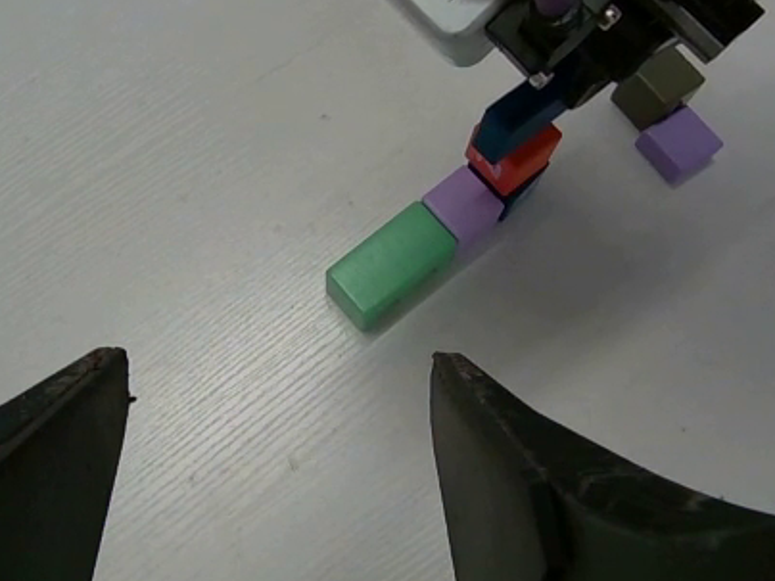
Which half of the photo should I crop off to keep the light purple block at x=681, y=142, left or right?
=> left
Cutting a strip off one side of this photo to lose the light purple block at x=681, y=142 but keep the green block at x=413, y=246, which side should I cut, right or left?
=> right
